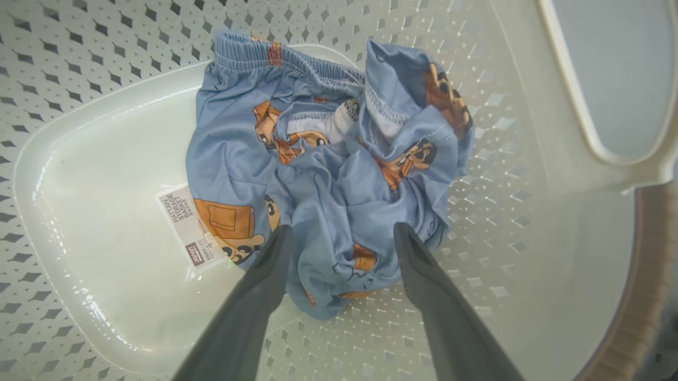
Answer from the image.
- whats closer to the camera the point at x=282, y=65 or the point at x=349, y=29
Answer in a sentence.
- That would be the point at x=282, y=65.
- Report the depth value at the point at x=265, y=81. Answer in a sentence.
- It's about 18.9 centimetres away.
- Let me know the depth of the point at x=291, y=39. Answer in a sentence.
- It's about 20.1 centimetres away.
